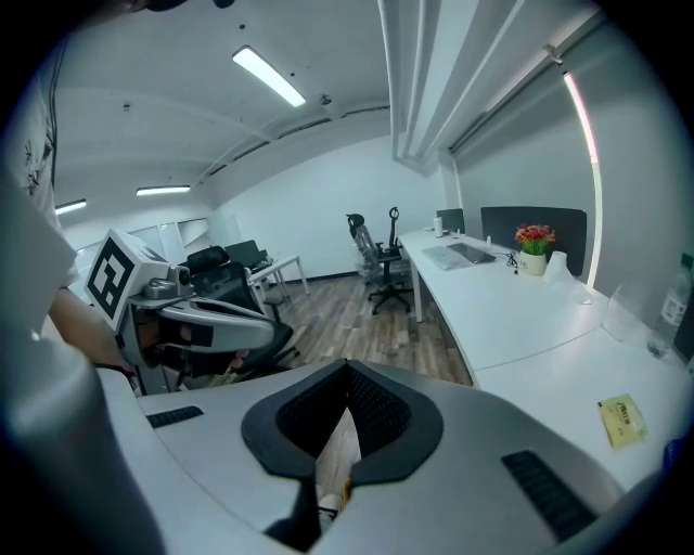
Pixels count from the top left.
Question: If you measured straight from the surface at <295, 240> to the surface at <359, 348> with a ruler, what would you get? Roughly is fine.
Answer: ~2.7 m

Question: If you measured straight from the surface at <313, 143> to the surface at <344, 183> with a ruler, what would you get? Roughly is fine.
Answer: ~1.0 m

Question: If you measured straight from the surface at <286, 271> to the surface at <247, 216> with a ruler, what would you get? Roughly is fine.
Answer: ~1.6 m

Question: the depth at the surface at <344, 183>? Roughly is fine.
Answer: ~2.8 m

Question: what is distance of the surface at <286, 271> to the camera
Roughly is fine.
Answer: ~3.8 m

Question: What's the distance from my viewpoint to the surface at <359, 348>? Roughly is fine.
Answer: ~1.4 m

Question: How far away does the surface at <403, 195> sit from the point where this was shot? Roughly is fine.
Answer: ~2.6 m

